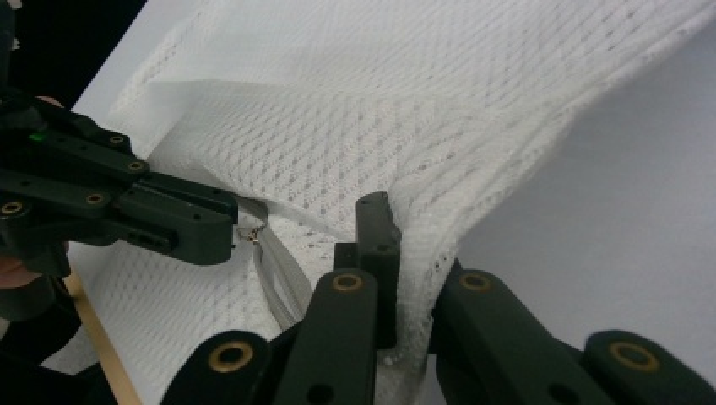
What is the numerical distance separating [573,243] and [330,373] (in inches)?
4.16

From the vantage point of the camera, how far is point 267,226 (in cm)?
16.7

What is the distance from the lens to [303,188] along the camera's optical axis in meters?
0.15

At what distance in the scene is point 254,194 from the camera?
0.17 meters

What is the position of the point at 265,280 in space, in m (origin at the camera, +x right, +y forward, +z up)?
(-0.042, 0.167, -0.036)

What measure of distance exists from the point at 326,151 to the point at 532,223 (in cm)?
8.7

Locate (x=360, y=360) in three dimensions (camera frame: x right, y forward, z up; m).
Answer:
(0.000, 0.052, -0.023)

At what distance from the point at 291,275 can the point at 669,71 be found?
15.6 centimetres

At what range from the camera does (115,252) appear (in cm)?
24.2

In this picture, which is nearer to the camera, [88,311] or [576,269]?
[576,269]

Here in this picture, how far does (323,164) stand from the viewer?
157 millimetres

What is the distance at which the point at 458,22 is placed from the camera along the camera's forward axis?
0.18 metres

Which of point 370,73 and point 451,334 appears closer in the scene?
point 451,334

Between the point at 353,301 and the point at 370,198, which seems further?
the point at 370,198

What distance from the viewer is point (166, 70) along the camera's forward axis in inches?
12.81

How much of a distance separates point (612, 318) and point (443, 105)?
0.09 metres

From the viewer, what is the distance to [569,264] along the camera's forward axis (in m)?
0.12

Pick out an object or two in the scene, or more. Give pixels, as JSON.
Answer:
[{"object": "mesh", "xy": [423, 102]}]
